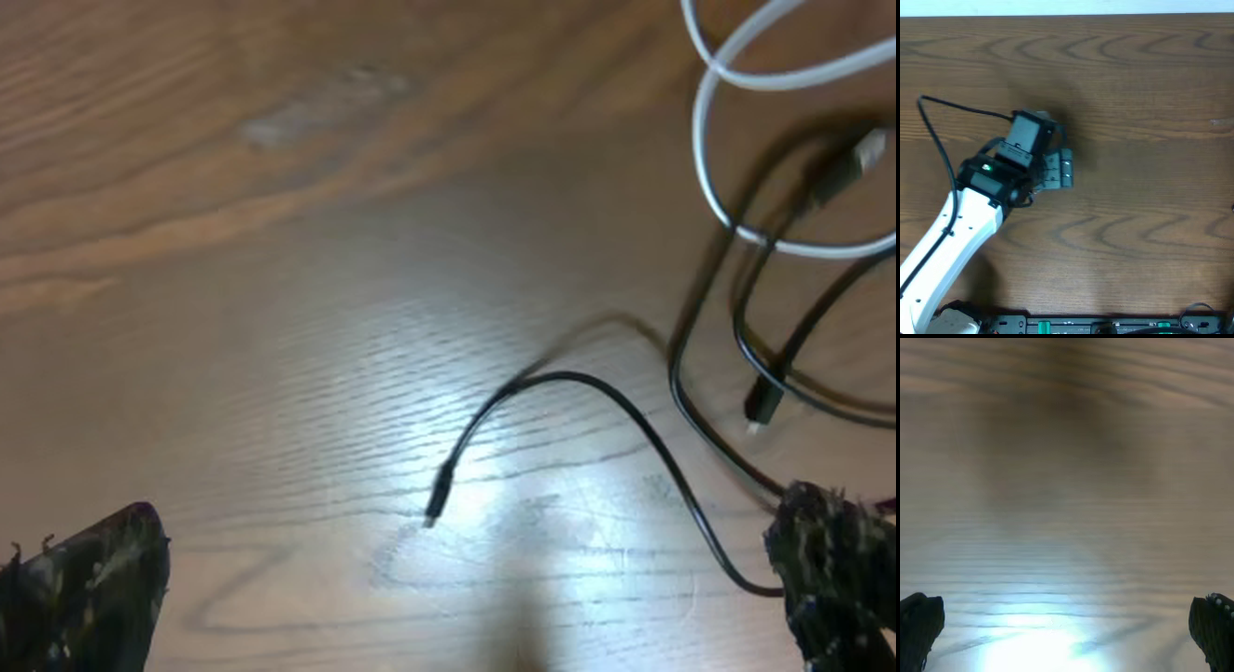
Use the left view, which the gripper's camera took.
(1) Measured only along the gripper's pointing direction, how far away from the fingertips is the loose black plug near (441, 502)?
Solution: roughly 198 mm
